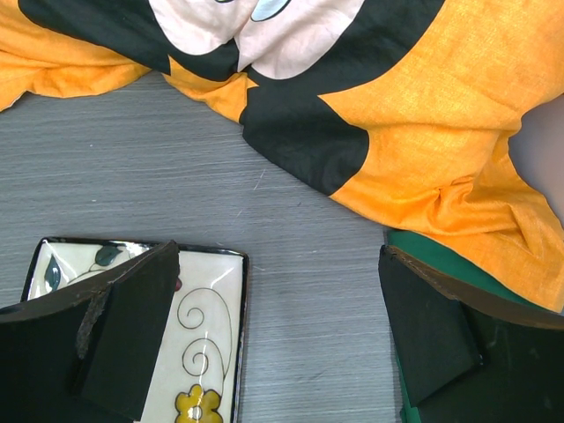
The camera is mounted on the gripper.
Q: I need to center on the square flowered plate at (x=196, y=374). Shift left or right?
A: Confirmed: left.
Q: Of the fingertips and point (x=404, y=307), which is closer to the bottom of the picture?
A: Point (x=404, y=307) is closer to the bottom edge than the fingertips.
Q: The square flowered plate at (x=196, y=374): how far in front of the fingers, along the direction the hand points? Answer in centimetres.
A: Something like 0.5 cm.
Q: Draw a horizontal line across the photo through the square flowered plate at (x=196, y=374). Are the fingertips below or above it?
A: The fingertips appear above the square flowered plate at (x=196, y=374) in the photo.
